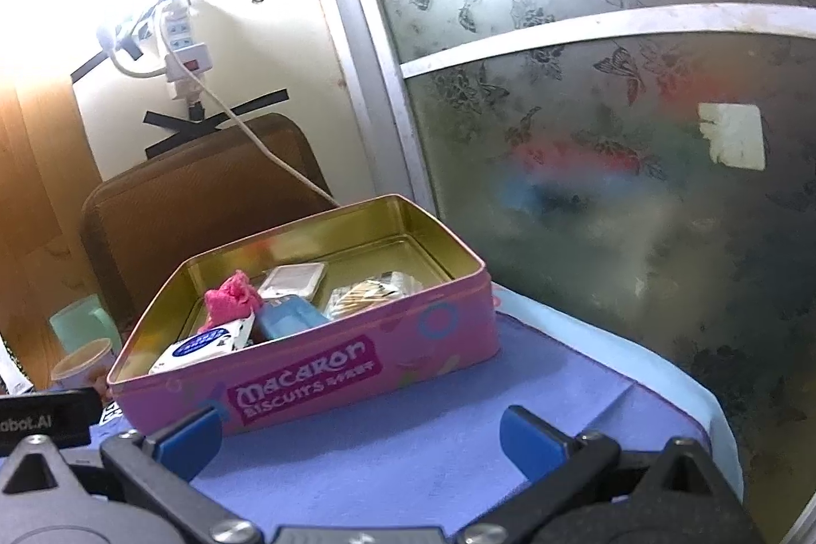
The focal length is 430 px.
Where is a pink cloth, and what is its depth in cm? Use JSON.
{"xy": [232, 299], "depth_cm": 38.3}
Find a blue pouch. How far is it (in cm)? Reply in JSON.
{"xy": [288, 314], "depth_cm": 35.5}
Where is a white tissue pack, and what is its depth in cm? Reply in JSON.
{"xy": [200, 345], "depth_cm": 33.4}
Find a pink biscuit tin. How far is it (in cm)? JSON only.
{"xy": [314, 382], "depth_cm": 27.7}
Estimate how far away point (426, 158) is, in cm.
62.3
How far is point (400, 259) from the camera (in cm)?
50.2
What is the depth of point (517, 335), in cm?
30.1
